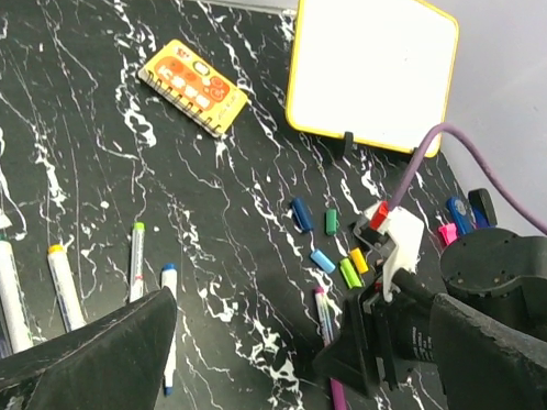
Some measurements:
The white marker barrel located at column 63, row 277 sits 259 millimetres from the gripper's fingertips.
